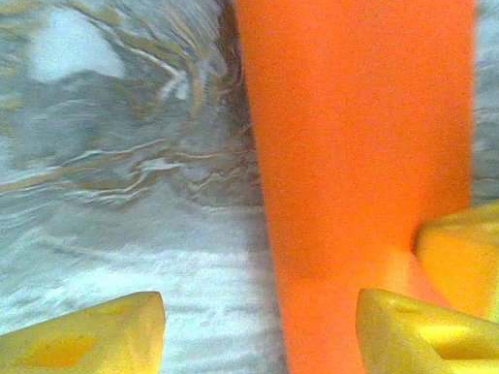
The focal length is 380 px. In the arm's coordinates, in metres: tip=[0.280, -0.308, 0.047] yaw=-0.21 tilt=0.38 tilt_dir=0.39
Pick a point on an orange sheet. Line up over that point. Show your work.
Orange sheet: at (357, 36)
Going straight down, the gripper lands at: (226, 254)
Error right in the picture ≈ 0.040 m
Error up in the picture ≈ 0.068 m
Picture right, in the arm's axes = (cos(yaw), sin(yaw)) = (cos(-0.21), sin(-0.21)) = (0.978, -0.208)
Picture up, in the arm's axes = (-sin(yaw), cos(yaw)) = (0.208, 0.978)
Move = error right · picture right + error up · picture up = 0.040 · (0.978, -0.208) + 0.068 · (0.208, 0.978) = (0.053, 0.058) m
Target = tip + move = (0.280, -0.308) + (0.053, 0.058) = (0.333, -0.250) m
Distance to move = √(0.053² + 0.058²) = 0.079 m
Lined up to begin with (within 0.02 m)? 0.079 ≥ 0.02, so no
